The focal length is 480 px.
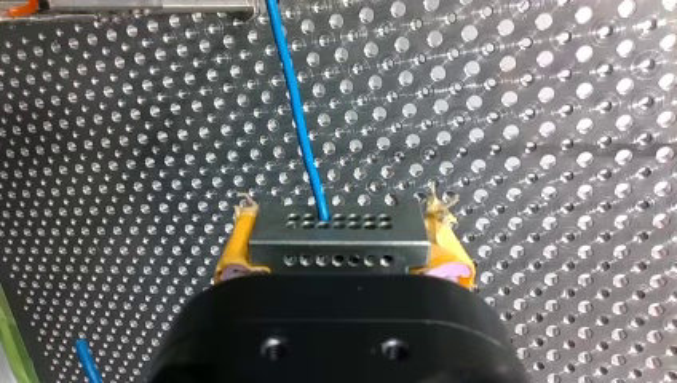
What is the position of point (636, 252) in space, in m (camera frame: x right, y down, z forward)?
(0.181, 0.034, 0.290)

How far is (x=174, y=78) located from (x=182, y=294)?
194mm

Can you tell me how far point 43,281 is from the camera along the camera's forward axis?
0.500 metres

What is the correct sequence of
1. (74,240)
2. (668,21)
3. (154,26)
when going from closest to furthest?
(668,21) < (154,26) < (74,240)

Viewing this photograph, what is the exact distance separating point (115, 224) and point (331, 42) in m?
0.263

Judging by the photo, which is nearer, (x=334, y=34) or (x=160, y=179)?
(x=334, y=34)

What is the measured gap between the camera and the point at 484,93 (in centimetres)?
28.7

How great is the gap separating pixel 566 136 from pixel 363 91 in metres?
0.125

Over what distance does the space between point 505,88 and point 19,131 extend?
418 mm

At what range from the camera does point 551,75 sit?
0.891 feet

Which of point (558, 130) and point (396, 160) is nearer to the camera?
point (558, 130)

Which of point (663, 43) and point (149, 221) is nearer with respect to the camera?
point (663, 43)

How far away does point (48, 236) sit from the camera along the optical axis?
0.471 m

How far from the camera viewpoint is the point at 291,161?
34.9 cm

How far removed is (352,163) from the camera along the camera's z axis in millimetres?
333

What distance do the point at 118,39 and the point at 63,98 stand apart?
8.4 centimetres

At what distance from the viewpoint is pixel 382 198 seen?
33.5 cm

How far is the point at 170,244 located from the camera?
419 millimetres

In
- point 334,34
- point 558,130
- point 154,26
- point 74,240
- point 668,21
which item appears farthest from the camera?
point 74,240

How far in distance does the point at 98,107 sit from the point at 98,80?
2.2 centimetres

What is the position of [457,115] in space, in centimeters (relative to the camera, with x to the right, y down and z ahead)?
(7.4, -5.0, 29.7)

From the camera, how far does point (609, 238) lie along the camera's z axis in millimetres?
292

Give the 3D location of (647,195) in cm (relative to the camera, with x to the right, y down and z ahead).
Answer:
(17.9, -0.1, 27.7)
